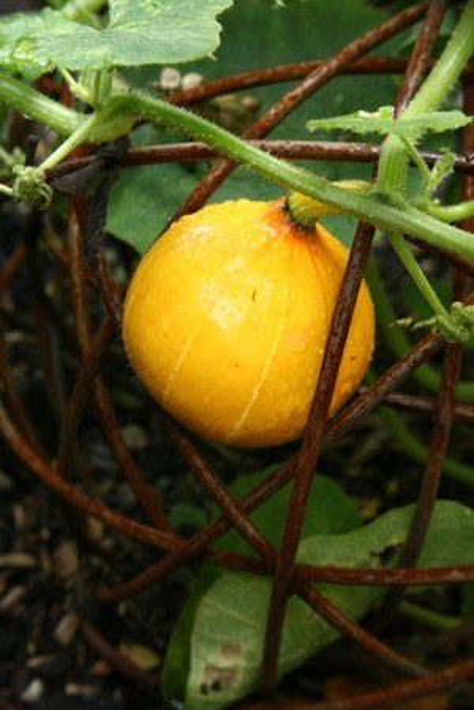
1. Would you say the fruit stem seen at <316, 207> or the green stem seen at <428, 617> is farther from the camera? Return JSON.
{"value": "green stem"}
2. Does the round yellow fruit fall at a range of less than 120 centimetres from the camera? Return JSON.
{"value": true}
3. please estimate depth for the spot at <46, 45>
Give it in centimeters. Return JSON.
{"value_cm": 76.1}
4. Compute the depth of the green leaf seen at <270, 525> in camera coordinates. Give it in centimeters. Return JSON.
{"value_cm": 101.4}
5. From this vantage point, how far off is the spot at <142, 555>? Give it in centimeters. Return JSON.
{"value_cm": 122.1}
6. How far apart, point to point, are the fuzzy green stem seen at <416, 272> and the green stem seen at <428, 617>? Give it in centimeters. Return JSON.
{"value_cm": 37.5}
